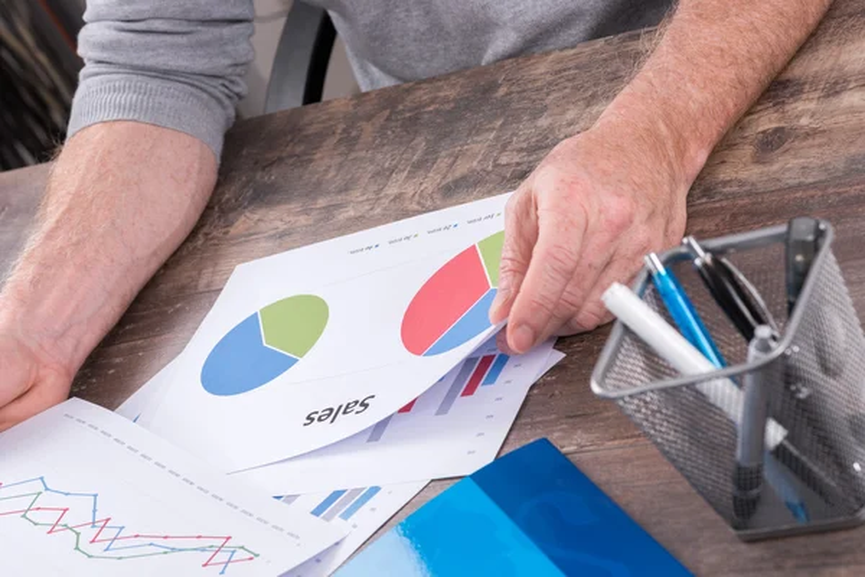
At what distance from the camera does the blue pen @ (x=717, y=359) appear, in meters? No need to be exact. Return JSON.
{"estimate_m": 0.71}
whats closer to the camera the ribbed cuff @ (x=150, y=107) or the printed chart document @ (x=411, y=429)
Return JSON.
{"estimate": "printed chart document"}
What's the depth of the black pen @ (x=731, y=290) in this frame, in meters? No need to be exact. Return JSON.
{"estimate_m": 0.70}
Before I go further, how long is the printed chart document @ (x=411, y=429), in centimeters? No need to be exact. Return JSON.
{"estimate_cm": 25}
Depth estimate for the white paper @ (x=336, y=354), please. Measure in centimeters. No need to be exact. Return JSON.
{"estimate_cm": 96}
